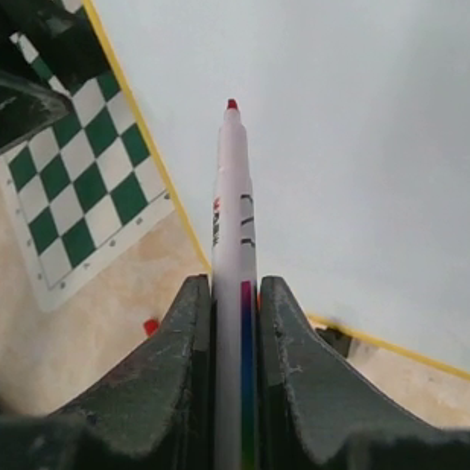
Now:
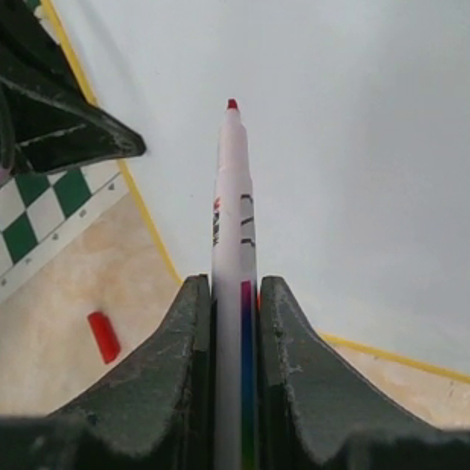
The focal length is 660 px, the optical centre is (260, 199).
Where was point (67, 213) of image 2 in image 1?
[124, 221]
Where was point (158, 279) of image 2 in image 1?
hidden
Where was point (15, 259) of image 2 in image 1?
[74, 263]
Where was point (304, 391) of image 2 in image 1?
on the gripper
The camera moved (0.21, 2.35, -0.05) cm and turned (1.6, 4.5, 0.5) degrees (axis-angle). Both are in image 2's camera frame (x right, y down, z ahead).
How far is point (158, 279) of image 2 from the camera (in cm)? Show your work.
Match in image 1: hidden, so can't triangulate
Depth by eye: about 50.9 cm
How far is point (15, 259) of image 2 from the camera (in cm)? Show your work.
Match in image 1: (74, 263)
Lens distortion: small
Corrected for the turn = (74, 263) rotated by (-1.6, -4.5, -0.5) degrees = (17, 285)
Shift in y = 285 - 259 = 26 px
Pixels from centre = 285 - 199 = 86 px
Depth = (focal length * move down - pixels from centre * move ahead) / shift = (660 * 2.35 - 86 * (-0.05)) / 26 = (1551 - (-4.3)) / 26 = 1555.3 / 26 = 59.8 cm
